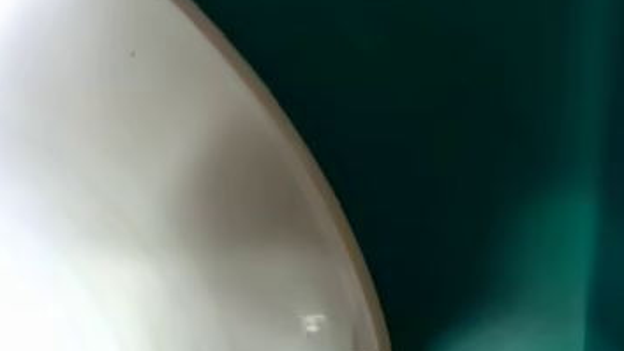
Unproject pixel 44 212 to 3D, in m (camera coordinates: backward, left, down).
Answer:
(-0.105, 0.045, 0.006)

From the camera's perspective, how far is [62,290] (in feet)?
0.364

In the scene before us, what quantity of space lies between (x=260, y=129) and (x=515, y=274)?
4.7 cm

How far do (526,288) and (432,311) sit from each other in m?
0.016

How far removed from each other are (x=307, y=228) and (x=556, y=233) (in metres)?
0.039

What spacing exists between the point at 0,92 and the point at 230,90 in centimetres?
3.8

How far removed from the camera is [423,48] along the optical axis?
81 mm

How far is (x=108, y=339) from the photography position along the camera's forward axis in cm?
11.3

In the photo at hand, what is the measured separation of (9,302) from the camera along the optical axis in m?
0.114

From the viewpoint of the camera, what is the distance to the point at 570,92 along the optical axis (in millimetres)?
77

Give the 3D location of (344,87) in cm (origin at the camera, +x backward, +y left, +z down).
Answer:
(-8.6, -0.5, -1.3)

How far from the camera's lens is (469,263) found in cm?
9.1

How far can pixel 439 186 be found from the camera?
0.088 m

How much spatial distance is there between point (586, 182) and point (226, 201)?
5.6cm

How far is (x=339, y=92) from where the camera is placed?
8.6 cm

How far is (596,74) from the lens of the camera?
0.075 metres

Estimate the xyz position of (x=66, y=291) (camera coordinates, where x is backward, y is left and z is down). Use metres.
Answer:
(-0.111, 0.044, 0.021)

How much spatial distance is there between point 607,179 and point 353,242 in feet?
0.130
